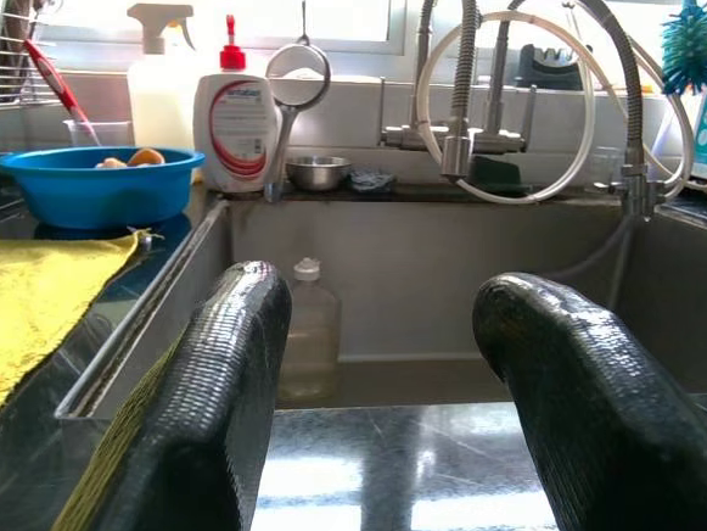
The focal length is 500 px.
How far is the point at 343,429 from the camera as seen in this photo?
0.180m

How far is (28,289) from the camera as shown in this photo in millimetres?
286

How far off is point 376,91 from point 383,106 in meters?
0.021

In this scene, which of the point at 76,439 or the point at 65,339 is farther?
the point at 65,339

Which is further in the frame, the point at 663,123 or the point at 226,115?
the point at 663,123

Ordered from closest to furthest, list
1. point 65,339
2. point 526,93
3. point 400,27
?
point 65,339
point 526,93
point 400,27

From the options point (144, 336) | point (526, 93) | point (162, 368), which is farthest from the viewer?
point (526, 93)

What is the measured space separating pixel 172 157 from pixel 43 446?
39.3 centimetres

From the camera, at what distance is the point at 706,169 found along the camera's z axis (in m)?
0.616

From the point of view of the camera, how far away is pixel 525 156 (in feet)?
2.191

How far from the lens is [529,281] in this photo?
8.9 centimetres

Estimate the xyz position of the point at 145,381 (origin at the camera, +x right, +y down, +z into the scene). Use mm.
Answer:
(-27, 15, 63)

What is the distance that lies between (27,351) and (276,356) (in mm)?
192

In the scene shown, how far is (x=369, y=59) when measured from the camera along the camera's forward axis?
2.266ft

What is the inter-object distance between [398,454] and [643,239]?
59.1 cm

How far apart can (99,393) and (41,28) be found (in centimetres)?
50.3

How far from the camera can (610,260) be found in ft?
2.187

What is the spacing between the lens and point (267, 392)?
0.255 feet

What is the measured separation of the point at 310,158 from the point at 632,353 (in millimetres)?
576

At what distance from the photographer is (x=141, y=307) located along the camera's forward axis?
278 mm

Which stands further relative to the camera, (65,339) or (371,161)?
(371,161)

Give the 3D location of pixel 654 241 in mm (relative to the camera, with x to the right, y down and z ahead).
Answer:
(381, -30, 606)

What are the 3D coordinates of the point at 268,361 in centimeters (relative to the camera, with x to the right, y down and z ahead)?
(-1.4, 1.6, 7.9)
